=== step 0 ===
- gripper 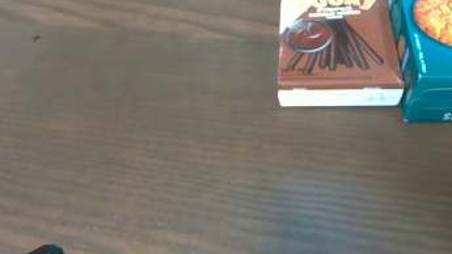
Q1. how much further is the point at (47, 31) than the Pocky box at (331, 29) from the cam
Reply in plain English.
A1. The point at (47, 31) sits 0.070 m further back.

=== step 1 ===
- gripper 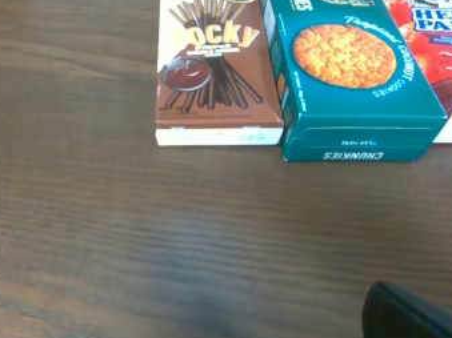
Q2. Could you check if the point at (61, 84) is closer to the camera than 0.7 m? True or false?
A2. True.

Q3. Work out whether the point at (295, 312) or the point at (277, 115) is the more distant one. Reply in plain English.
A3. The point at (277, 115).

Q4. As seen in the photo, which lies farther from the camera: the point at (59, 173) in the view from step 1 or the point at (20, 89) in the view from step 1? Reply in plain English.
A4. The point at (20, 89) in the view from step 1 is farther.

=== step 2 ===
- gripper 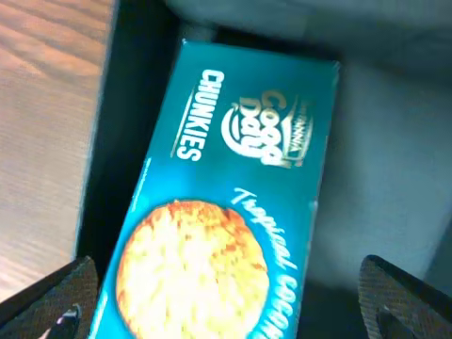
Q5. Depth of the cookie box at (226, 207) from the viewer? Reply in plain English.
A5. About 0.130 m from the camera.

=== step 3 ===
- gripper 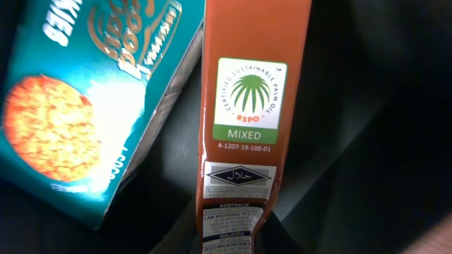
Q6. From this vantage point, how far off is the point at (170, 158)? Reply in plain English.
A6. It's roughly 0.174 m from the lens.

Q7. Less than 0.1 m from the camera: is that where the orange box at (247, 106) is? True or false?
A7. True.

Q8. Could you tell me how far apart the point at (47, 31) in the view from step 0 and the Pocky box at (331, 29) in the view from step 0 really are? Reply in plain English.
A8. ~0.218 m

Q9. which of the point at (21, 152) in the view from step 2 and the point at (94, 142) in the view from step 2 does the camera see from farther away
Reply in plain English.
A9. Looks like the point at (21, 152) in the view from step 2.

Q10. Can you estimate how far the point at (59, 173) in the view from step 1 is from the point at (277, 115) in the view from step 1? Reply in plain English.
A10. Estimated: 0.134 m.

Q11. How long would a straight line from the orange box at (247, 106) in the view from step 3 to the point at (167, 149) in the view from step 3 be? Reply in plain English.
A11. Just about 0.125 m.

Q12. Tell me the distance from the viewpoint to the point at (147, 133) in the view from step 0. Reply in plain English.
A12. Somewhere near 0.269 m.

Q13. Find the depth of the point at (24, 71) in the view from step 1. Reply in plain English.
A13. Roughly 0.297 m.

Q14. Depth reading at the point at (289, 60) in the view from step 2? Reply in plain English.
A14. The camera is 0.149 m from the point at (289, 60) in the view from step 2.

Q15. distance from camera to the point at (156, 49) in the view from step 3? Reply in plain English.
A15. Its depth is about 0.107 m.

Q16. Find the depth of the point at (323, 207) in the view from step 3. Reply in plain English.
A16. It's 0.142 m away.

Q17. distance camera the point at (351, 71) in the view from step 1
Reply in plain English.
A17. Close to 0.260 m.

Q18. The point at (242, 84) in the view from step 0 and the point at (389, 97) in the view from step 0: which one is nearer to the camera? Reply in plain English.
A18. the point at (389, 97) in the view from step 0

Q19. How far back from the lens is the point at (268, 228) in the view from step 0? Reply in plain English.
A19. I'd estimate 0.221 m.

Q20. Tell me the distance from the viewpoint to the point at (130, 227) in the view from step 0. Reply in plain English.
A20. It's about 0.232 m away.

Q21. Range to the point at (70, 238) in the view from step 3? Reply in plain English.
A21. It's about 0.136 m away.

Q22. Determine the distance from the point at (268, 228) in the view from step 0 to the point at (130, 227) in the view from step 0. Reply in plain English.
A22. I'd say 0.073 m.

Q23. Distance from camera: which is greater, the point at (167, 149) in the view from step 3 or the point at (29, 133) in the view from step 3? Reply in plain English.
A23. The point at (167, 149) in the view from step 3 is the farther one.

